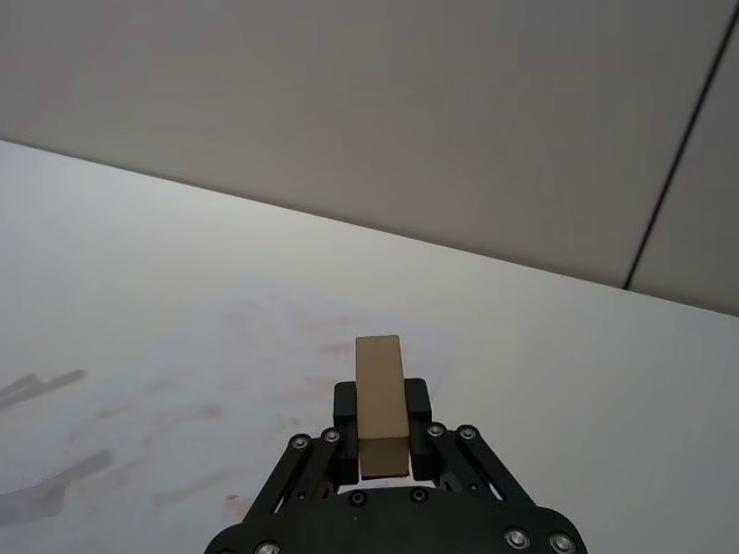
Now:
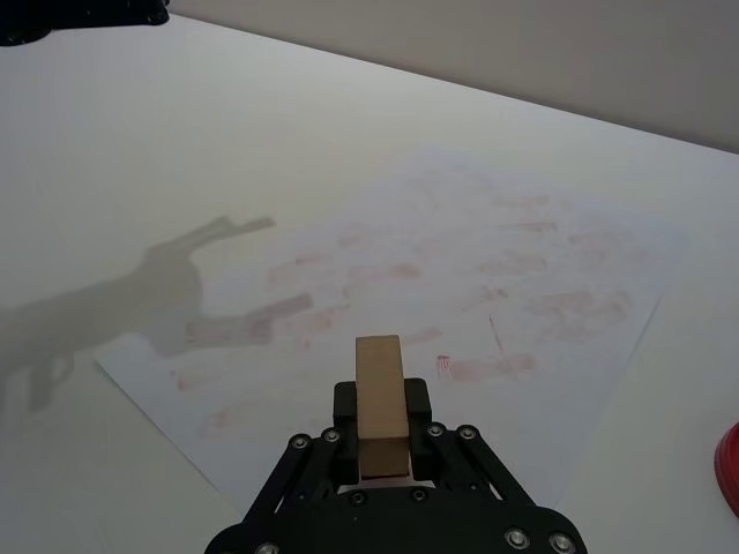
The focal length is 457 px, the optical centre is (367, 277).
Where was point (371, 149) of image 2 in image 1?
[194, 282]
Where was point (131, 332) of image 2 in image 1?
out of view
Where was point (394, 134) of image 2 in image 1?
[218, 264]
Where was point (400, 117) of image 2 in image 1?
[226, 246]
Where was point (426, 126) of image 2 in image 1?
[249, 254]
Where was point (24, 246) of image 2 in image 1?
out of view
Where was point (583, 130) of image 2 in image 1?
[385, 248]
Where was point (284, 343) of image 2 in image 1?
[75, 509]
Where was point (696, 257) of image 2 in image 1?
[460, 362]
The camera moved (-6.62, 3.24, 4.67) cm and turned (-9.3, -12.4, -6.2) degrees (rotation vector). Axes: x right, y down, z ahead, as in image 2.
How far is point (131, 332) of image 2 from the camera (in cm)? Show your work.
In image 1: out of view, so can't triangulate
Estimated depth: about 24.7 cm
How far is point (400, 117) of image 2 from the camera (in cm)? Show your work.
In image 1: (226, 246)
Lens distortion: small
With the camera's turn undone = (226, 246) rotated by (9.3, 12.4, 6.2) degrees = (335, 163)
Shift in x = 335 - 400 = -65 px
Pixels from centre = 335 - 367 = -32 px
Depth = (focal length * move right - pixels from centre * move ahead) / shift = (457 * (-6.62) - (-32) * 4.67) / (-65) = (-3025.34 - (-149.44)) / (-65) = -2875.9 / (-65) = 44.2 cm
